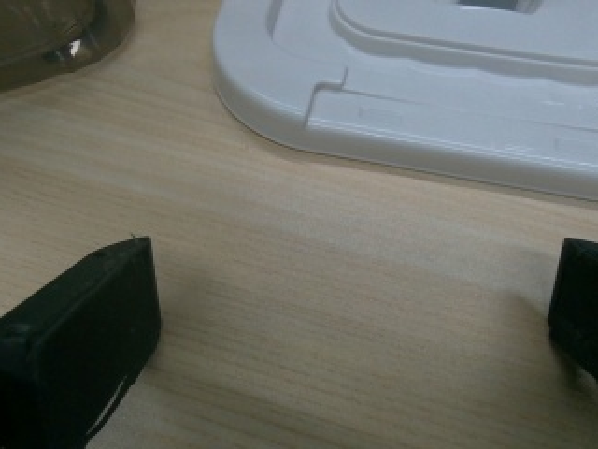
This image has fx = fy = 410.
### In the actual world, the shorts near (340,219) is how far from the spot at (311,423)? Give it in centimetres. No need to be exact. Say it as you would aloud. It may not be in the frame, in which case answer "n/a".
n/a

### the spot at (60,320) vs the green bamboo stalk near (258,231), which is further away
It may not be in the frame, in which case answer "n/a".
n/a

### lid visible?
yes

